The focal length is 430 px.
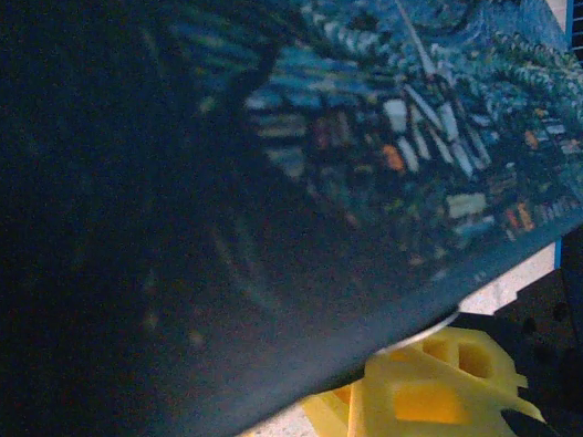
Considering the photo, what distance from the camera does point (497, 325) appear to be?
139mm

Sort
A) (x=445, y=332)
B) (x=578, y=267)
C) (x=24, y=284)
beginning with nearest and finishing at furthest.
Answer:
(x=24, y=284) < (x=445, y=332) < (x=578, y=267)

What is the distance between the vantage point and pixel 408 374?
0.240 ft

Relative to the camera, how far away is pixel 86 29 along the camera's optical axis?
0.144 feet

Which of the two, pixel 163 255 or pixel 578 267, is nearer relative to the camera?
pixel 163 255

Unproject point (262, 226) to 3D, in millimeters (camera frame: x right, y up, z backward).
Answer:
(-3, -1, -48)

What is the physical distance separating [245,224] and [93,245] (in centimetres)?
1.5

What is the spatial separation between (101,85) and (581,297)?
16.2cm

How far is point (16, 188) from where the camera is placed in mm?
39

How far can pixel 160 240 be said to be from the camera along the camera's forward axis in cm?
4.3

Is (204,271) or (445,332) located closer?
(204,271)

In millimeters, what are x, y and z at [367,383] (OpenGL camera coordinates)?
(13, -27, -72)

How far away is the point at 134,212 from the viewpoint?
0.043 meters

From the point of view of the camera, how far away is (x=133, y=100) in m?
0.045

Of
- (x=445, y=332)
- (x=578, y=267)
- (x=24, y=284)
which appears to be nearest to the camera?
(x=24, y=284)

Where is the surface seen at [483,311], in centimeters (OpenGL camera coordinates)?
(17.3, -8.3, -38.7)

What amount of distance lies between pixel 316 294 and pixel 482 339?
10.7 centimetres

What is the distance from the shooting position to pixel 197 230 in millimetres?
45

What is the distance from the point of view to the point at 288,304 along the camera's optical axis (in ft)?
0.158

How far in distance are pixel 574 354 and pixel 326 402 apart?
0.105 m

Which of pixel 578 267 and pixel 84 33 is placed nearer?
pixel 84 33
